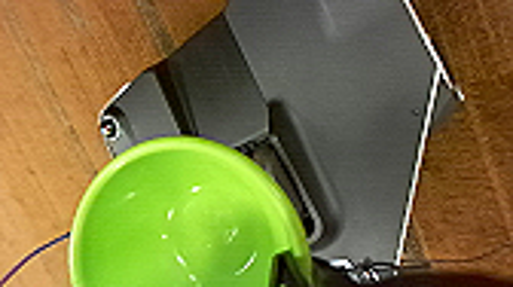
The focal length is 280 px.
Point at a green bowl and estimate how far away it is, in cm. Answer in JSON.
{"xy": [184, 218], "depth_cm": 15.8}
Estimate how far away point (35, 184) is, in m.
1.36
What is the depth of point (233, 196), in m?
0.15
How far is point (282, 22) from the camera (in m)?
0.41
